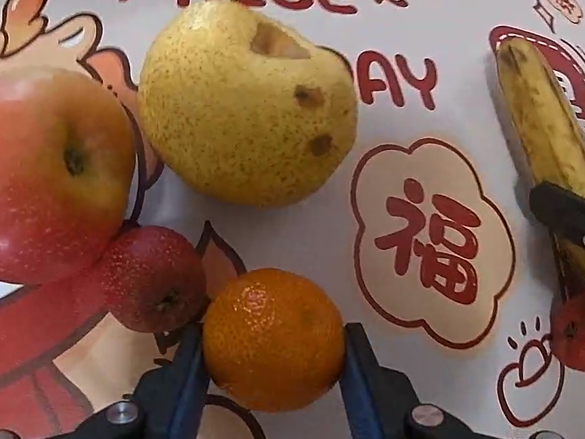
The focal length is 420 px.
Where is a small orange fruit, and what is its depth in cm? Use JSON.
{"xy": [272, 329], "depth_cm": 9.8}
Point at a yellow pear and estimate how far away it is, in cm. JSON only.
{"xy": [249, 111], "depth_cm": 10.5}
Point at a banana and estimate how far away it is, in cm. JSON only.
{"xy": [560, 154], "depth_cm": 14.2}
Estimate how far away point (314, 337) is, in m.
0.100
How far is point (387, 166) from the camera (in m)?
0.169
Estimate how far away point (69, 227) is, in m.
0.101
